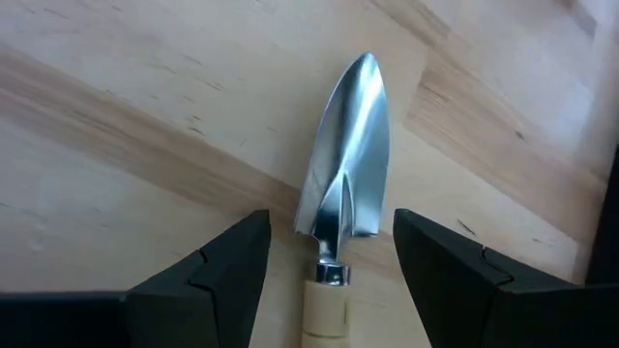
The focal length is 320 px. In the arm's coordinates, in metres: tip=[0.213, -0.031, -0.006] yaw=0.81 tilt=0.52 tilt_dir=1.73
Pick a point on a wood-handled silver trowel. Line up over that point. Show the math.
Wood-handled silver trowel: at (345, 174)
Spot straight below the gripper: (338, 226)
Error right in the picture ≈ 0.002 m
Error up in the picture ≈ 0.018 m
Picture right, in the arm's axes = (cos(yaw), sin(yaw)) = (cos(0.81), sin(0.81)) = (0.689, 0.724)
Picture up, in the arm's axes = (-sin(yaw), cos(yaw)) = (-0.724, 0.689)
Move = error right × picture right + error up × picture up = 0.002 × (0.689, 0.724) + 0.018 × (-0.724, 0.689) = (-0.012, 0.014) m
Target = tip + move = (0.213, -0.031) + (-0.012, 0.014) = (0.201, -0.017) m
Length of the move = √((-0.012)² + 0.014²) = 0.018 m
Lined up before the move (within 0.02 m)? 0.018 < 0.02, so yes
